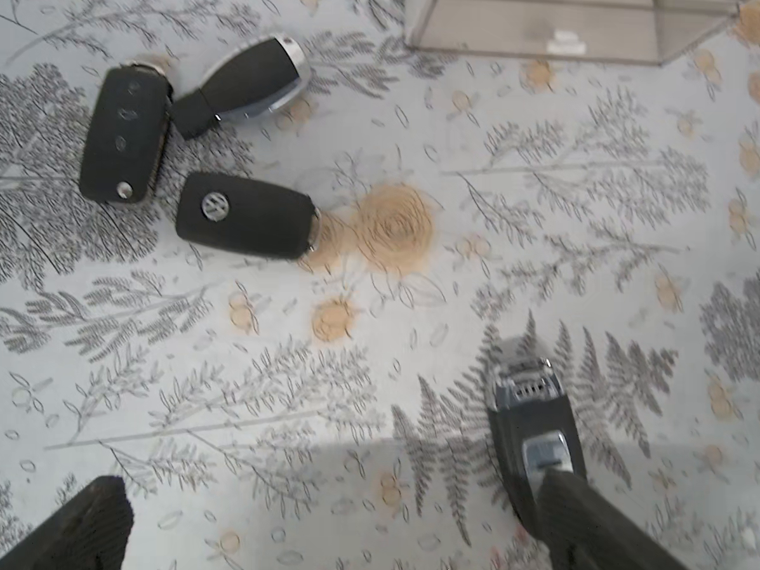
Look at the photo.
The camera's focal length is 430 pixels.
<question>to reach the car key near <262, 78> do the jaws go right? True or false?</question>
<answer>False.</answer>
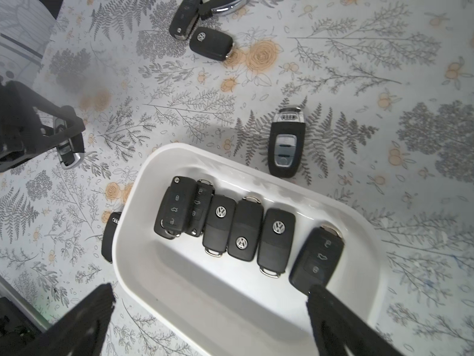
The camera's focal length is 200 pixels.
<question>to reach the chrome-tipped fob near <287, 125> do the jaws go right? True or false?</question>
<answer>True.</answer>
